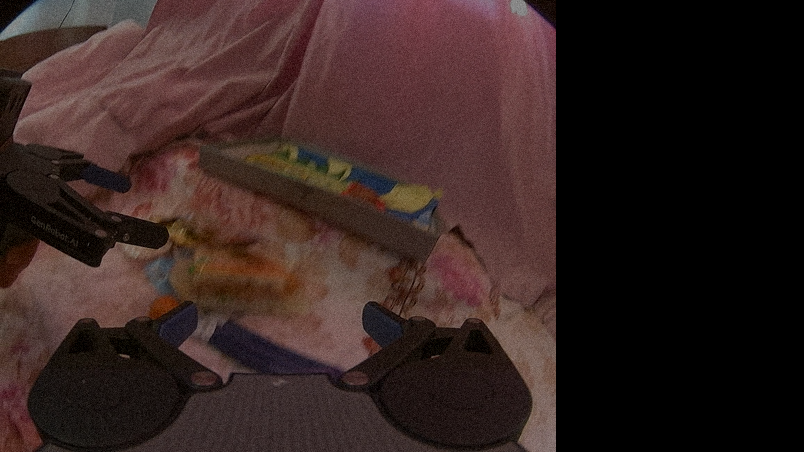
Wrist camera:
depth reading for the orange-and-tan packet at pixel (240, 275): 0.238 m
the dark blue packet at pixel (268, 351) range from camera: 0.222 m
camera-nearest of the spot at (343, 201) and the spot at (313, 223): the spot at (343, 201)
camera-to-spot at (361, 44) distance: 0.385 m
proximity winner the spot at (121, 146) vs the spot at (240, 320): the spot at (240, 320)
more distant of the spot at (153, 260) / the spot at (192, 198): the spot at (192, 198)
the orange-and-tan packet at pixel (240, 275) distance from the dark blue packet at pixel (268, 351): 0.076 m
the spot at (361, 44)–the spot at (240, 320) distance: 0.535 m
